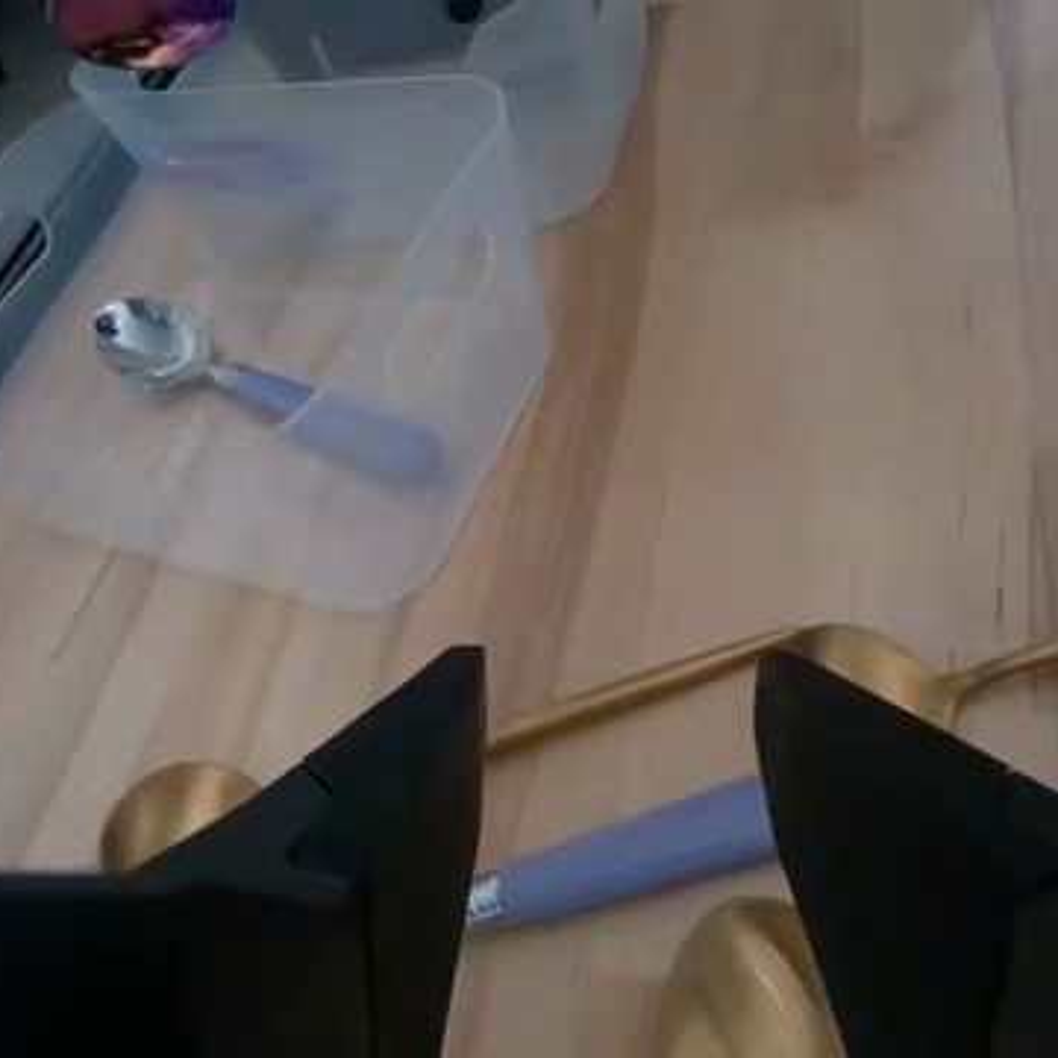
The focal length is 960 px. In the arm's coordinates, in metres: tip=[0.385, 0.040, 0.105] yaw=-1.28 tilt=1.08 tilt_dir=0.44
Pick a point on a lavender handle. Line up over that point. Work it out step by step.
Lavender handle: at (697, 839)
Going straight down, the gripper lands at: (746, 958)
Error right in the image ≈ -0.007 m
Error up in the image ≈ 0.027 m
Image right, in the arm's axes = (cos(yaw), sin(yaw)) = (cos(-1.28), sin(-1.28)) = (0.287, -0.958)
Image up, in the arm's axes = (-sin(yaw), cos(yaw)) = (0.958, 0.287)
Move = error right * image right + error up * image up = -0.007 * (0.287, -0.958) + 0.027 * (0.958, 0.287) = (0.024, 0.014) m
Goal = tip + move = (0.385, 0.040) + (0.024, 0.014) = (0.409, 0.054) m
Distance to move = sqrt(0.024^2 + 0.014^2) = 0.028 m
Already lined up (within 0.02 m)? 0.028 >= 0.02, so no
